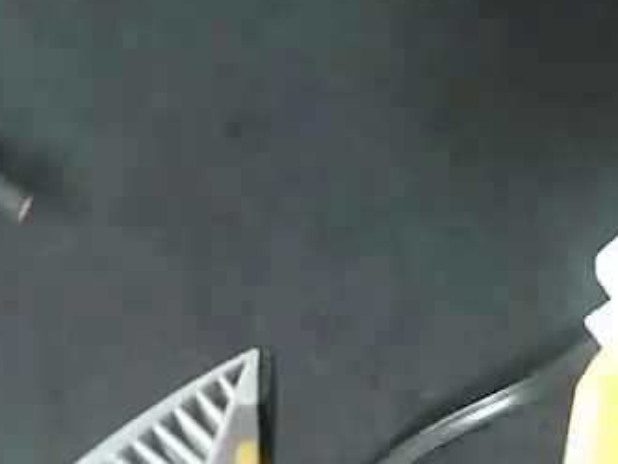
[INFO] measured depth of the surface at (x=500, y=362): 18.3 centimetres.
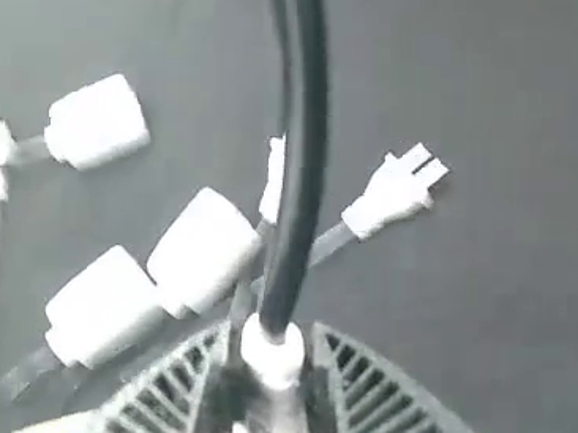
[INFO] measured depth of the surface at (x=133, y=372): 33.7 centimetres.
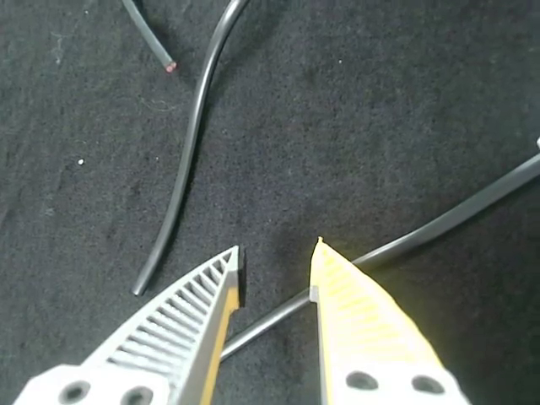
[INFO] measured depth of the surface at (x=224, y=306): 10.5 centimetres.
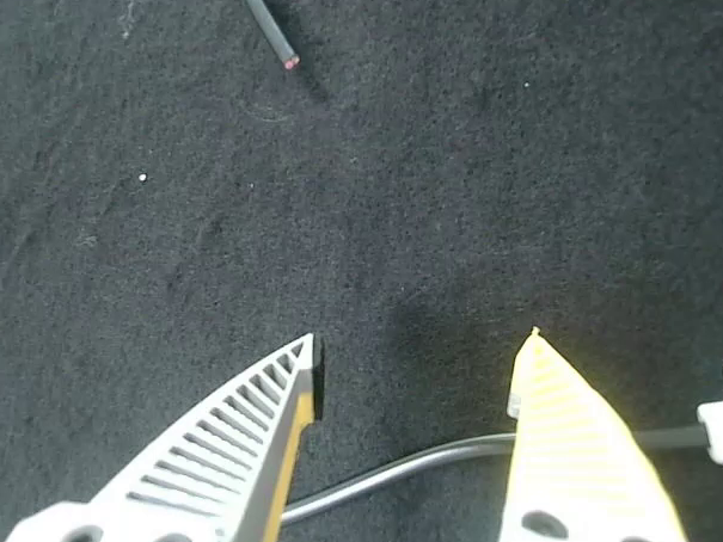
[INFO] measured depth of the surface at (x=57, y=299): 17.0 centimetres.
